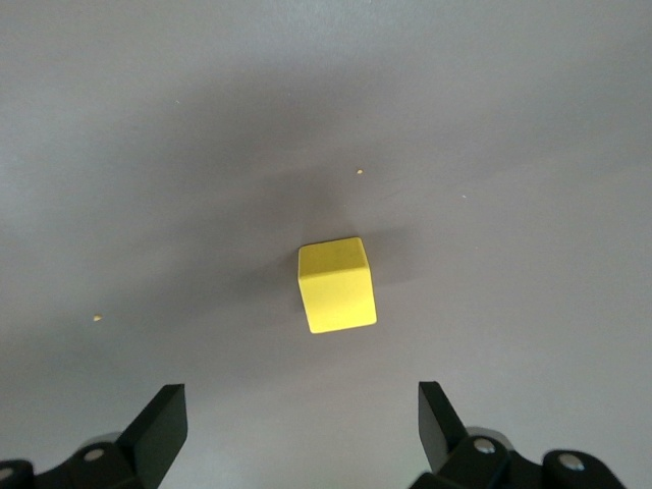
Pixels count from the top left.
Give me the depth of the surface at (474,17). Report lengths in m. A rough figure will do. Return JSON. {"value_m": 0.24}
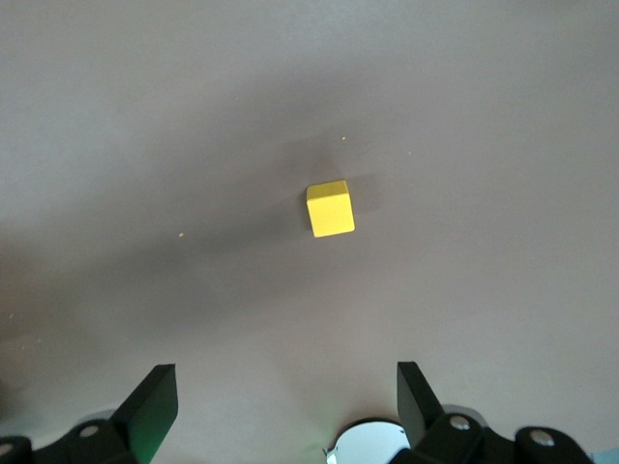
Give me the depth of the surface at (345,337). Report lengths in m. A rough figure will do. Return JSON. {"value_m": 0.58}
